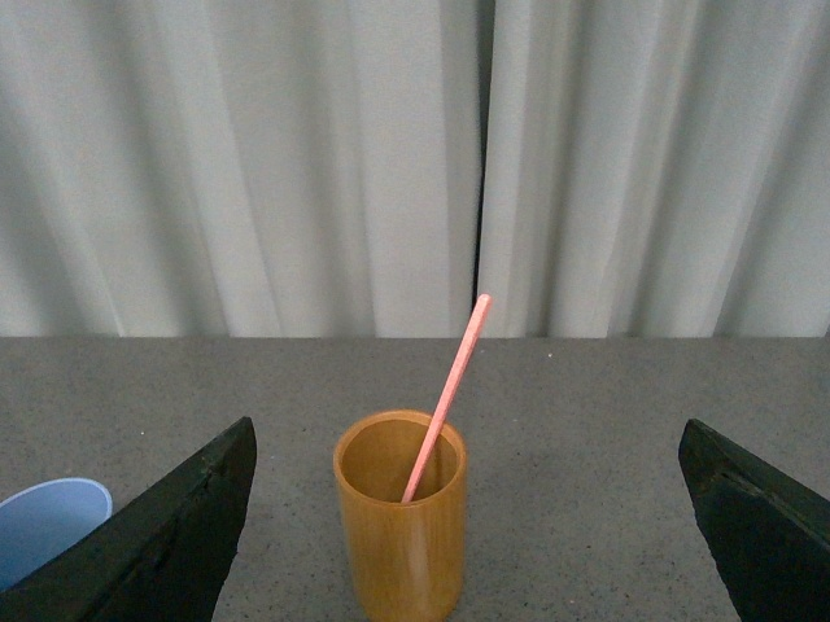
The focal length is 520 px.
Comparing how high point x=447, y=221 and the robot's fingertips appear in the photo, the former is higher.
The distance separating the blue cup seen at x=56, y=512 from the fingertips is 34 centimeters.
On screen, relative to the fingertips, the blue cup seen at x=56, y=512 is lower.
